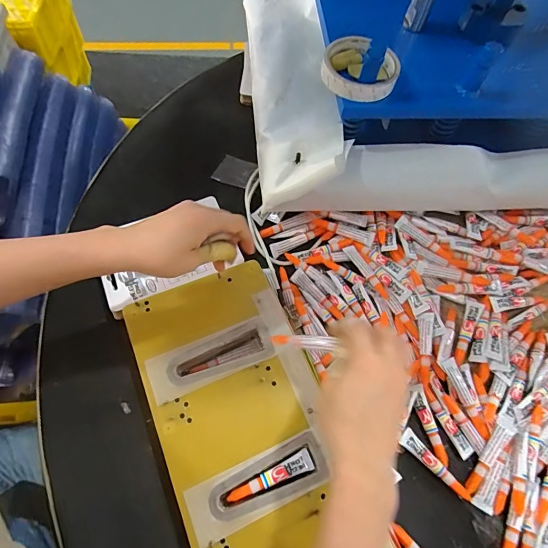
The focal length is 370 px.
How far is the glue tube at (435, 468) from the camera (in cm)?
39.9
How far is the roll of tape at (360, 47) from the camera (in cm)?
42.7
